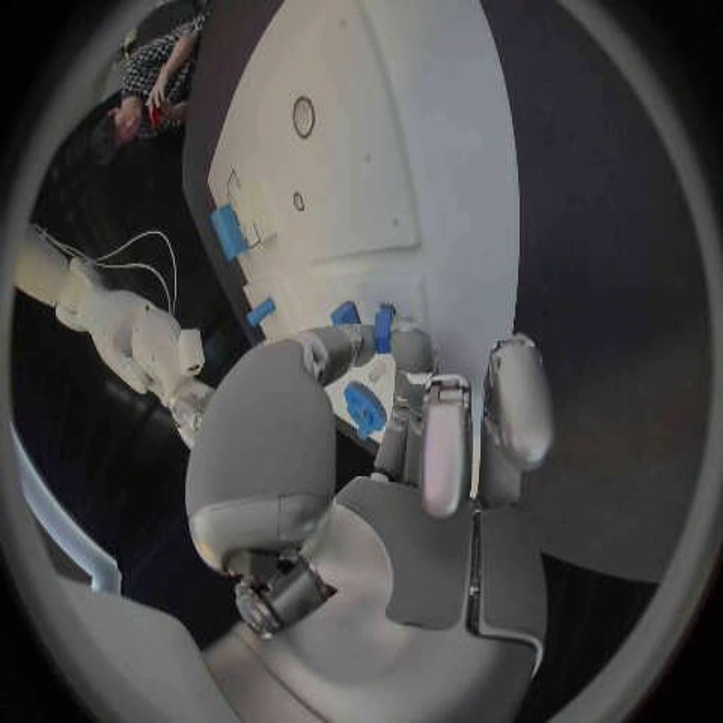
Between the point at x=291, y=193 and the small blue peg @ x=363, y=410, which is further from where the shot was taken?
the small blue peg @ x=363, y=410
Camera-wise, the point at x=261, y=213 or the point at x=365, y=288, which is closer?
the point at x=365, y=288
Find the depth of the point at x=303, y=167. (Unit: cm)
approx. 11.2 cm
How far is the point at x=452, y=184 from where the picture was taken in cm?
approx. 7.6 cm
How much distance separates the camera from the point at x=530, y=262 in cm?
approx. 7.3 cm
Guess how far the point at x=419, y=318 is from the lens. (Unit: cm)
approx. 12.3 cm
